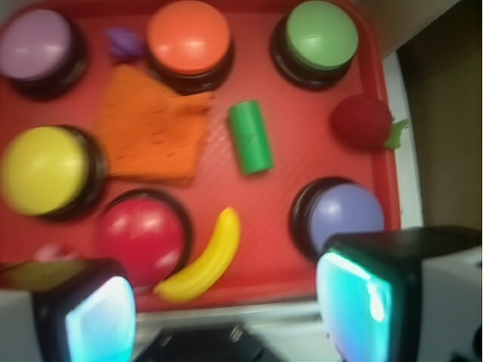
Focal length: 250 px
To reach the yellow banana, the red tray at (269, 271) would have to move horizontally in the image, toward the left.
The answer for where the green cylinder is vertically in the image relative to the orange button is down.
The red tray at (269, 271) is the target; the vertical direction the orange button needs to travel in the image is down.
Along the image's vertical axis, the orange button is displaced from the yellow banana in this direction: up.
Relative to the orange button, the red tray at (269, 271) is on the right in the image.
